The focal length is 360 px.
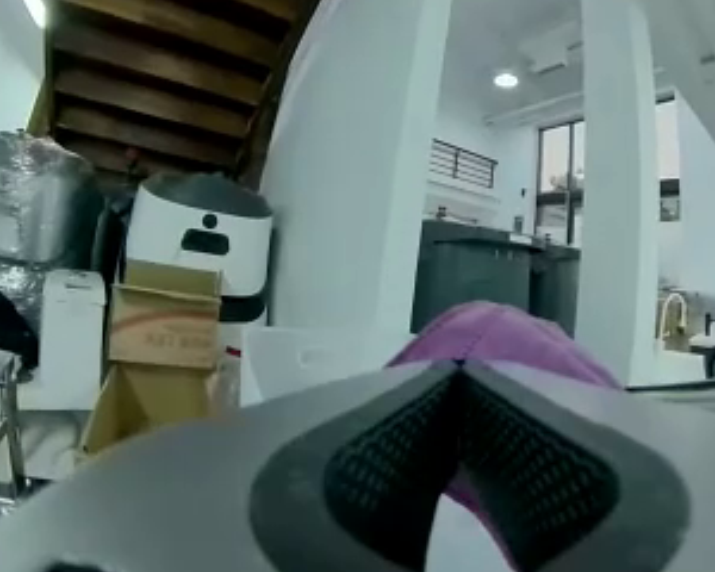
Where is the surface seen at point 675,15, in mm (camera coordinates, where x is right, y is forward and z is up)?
(1877, 1193, 1573)

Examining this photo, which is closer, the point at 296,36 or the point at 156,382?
the point at 156,382

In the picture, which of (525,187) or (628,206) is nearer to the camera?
(628,206)

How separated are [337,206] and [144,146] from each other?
1692mm

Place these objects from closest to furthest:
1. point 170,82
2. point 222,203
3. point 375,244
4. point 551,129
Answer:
point 375,244, point 222,203, point 170,82, point 551,129

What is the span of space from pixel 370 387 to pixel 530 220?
6994 millimetres

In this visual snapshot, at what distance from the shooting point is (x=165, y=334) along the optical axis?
1082mm

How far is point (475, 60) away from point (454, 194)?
2551 millimetres

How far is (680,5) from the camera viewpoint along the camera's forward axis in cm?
113.9

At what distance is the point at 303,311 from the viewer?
1297mm

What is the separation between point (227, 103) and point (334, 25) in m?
0.879

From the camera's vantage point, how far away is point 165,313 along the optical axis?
1076 millimetres

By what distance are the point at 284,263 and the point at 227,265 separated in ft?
0.945

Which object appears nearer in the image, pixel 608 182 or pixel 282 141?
pixel 608 182

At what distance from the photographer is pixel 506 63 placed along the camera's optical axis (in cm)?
536.5

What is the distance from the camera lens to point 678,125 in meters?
4.055

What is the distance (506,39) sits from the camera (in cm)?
476.4

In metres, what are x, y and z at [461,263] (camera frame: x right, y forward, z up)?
(0.311, 1.072, 0.062)

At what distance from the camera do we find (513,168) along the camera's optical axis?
6.174 meters

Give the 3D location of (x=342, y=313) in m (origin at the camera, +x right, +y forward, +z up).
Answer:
(-0.041, 0.996, -0.073)

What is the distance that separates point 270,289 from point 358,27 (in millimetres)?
1225

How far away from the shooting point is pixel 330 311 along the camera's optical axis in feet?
3.532

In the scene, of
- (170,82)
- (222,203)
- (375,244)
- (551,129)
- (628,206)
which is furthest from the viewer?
(551,129)
